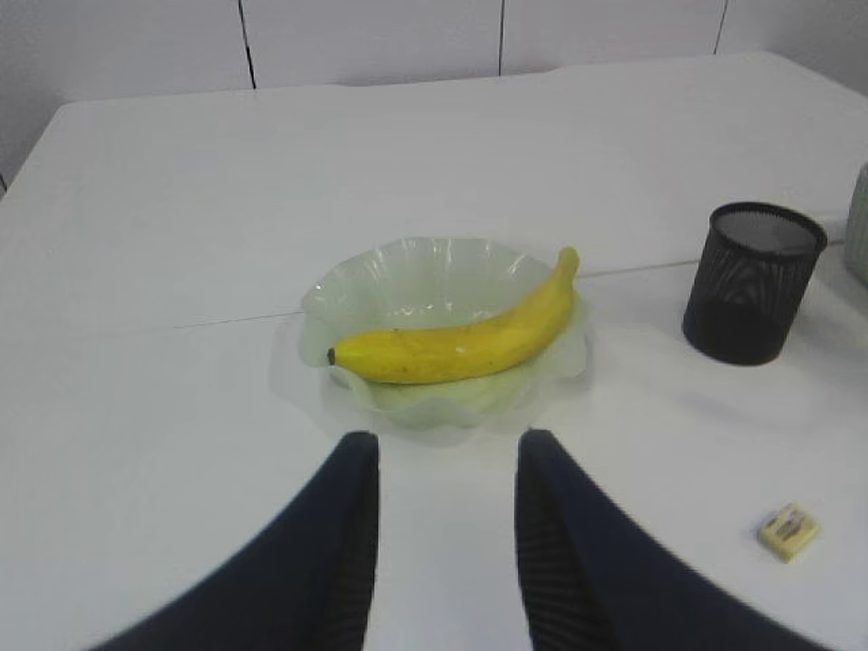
State the lateral offset of the pen holder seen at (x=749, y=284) with respect to the gripper tips. Round it.
right by 9 inches
Would the gripper still be short of the pen holder after advancing 10 inches in the direction it points? (Y/N)
Y
